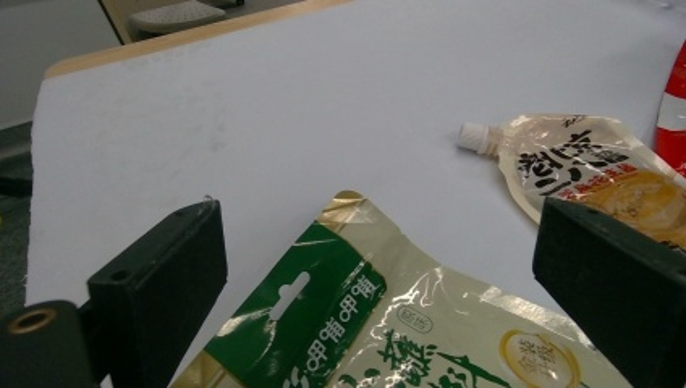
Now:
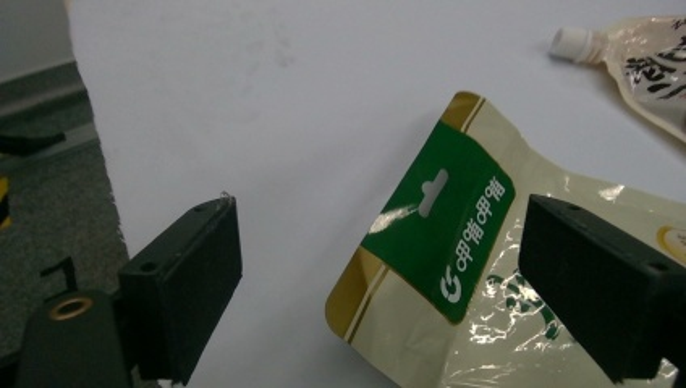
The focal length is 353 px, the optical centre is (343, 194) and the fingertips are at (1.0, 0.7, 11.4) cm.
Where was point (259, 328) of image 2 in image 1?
out of view
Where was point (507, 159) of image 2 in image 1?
[381, 257]
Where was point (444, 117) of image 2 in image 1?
[319, 217]
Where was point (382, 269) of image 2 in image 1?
[219, 373]
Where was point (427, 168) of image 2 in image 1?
[288, 272]
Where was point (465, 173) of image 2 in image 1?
[329, 274]
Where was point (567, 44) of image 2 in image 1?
[467, 138]
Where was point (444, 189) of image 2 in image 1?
[302, 292]
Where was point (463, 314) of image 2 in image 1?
out of view
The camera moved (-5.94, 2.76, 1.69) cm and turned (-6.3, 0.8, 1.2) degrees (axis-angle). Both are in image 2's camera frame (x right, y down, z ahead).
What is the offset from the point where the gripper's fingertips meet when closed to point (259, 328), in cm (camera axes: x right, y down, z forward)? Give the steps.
Match in image 1: out of view, so can't triangulate
Depth by eye ~ 13.4 cm
Right of the camera = (x - centre x) * depth / focal length = (259 - 343) * 13.4 / 353 = -3.2 cm
Down from the camera = (y - centre y) * depth / focal length = (328 - 194) * 13.4 / 353 = 5.1 cm
From the fingertips = (right, down, depth) - fingertips = (-3.2, 5.1, 13.4) - (1.0, 0.7, 11.4) = (-4.2, 4.4, 2.0) cm
Between the fingers? no
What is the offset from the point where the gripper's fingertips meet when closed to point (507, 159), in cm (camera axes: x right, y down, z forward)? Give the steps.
Match in image 1: (381, 257)
Lens distortion: small
Corrected for the turn = (381, 257) rotated by (6.3, -0.8, -1.2) degrees = (376, 217)
Shift in x = 376 - 507 = -131 px
Pixels from centre = 376 - 343 = 33 px
Depth = (focal length * move right - pixels from centre * move ahead) / shift = (353 * (-5.94) - 33 * 1.69) / (-131) = (-2096.82 - 55.77) / (-131) = -2152.59 / (-131) = 16.4 cm
Right of the camera = (x - centre x) * depth / focal length = (507 - 343) * 16.4 / 353 = 7.6 cm
Down from the camera = (y - centre y) * depth / focal length = (159 - 194) * 16.4 / 353 = -1.6 cm
From the fingertips = (right, down, depth) - fingertips = (7.6, -1.6, 16.4) - (1.0, 0.7, 11.4) = (6.6, -2.3, 5.0) cm
Between the fingers? no
